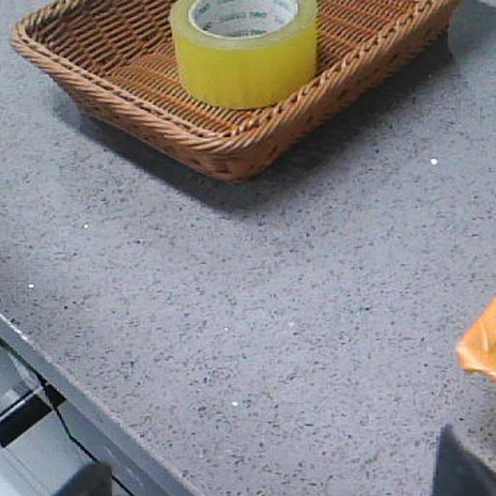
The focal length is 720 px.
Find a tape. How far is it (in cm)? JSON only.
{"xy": [239, 59], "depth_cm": 50.8}
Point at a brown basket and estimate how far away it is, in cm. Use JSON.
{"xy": [102, 41], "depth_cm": 58.5}
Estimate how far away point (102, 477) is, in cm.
10.5
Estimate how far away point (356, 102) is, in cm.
56.0
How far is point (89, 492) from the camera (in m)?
0.099
